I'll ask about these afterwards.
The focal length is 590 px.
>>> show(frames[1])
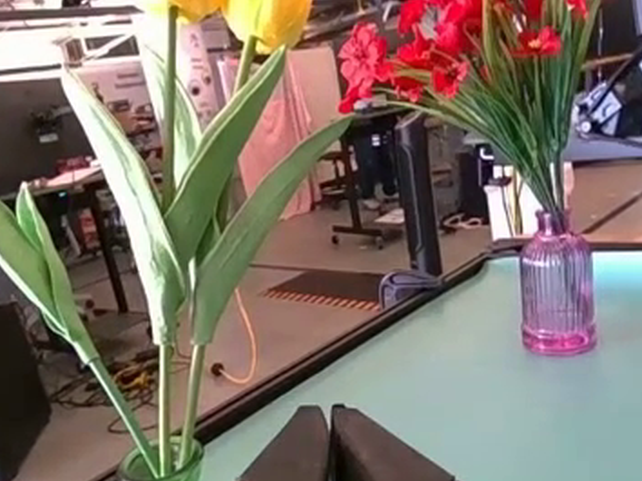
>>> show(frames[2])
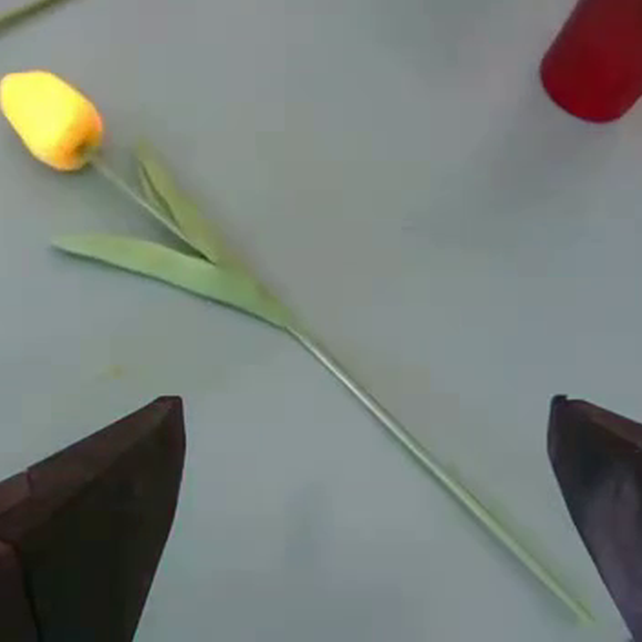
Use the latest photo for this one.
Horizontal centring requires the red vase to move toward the left.
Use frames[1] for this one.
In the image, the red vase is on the right.
